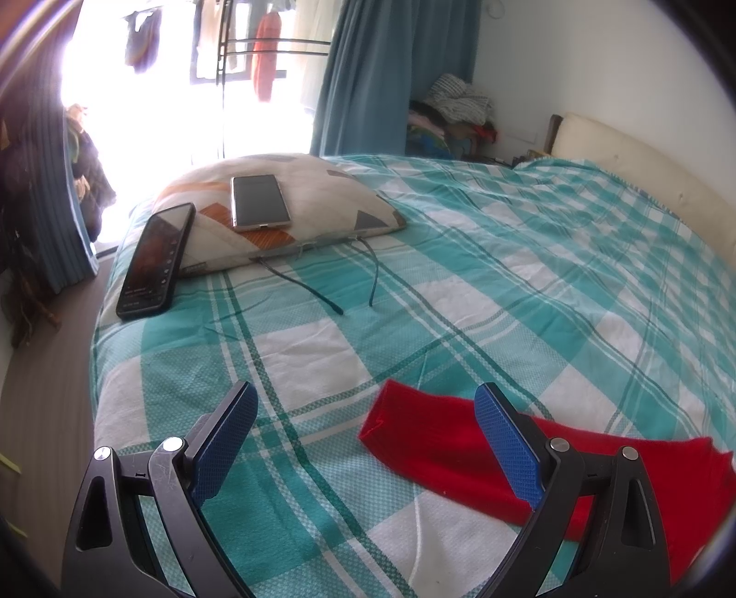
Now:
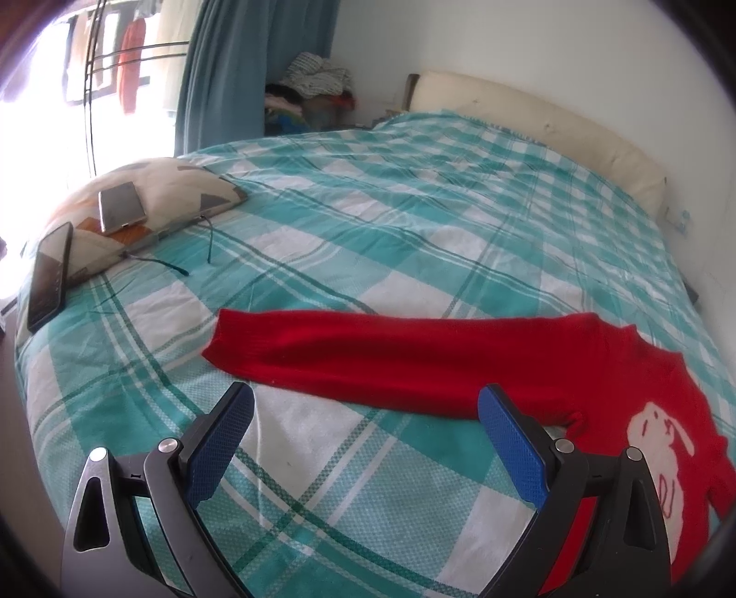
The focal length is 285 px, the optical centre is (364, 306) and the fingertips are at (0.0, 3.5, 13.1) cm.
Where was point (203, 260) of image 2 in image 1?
[363, 299]
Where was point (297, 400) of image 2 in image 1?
[466, 517]
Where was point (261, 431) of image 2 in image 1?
[421, 548]
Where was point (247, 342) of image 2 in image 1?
[417, 431]
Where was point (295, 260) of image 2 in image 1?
[471, 329]
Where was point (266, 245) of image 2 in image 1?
[437, 298]
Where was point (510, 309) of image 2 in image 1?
[655, 428]
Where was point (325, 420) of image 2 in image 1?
[490, 543]
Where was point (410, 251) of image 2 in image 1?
[582, 341]
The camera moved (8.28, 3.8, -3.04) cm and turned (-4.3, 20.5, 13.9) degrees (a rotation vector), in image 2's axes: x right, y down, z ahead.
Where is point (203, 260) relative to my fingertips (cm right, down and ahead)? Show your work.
Match in image 1: (363, 299)
Lens distortion: too large to triangulate
Depth by eye ~ 28.7 cm
Right of the camera ~ -18.5 cm
Down from the camera ~ -5.4 cm
From the fingertips = (right, down, depth) - fingertips = (-18.5, -5.4, 28.7) - (0.0, 3.5, 13.1) = (-18.5, -8.9, 15.6) cm
Between the fingers? no
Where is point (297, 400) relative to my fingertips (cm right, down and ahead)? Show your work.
Match in image 1: (466, 517)
Lens distortion: too large to triangulate
Depth by eye ~ 18.3 cm
Right of the camera ~ -4.6 cm
Down from the camera ~ 6.4 cm
From the fingertips = (right, down, depth) - fingertips = (-4.6, 6.4, 18.3) - (0.0, 3.5, 13.1) = (-4.6, 2.9, 5.2) cm
Between the fingers? no
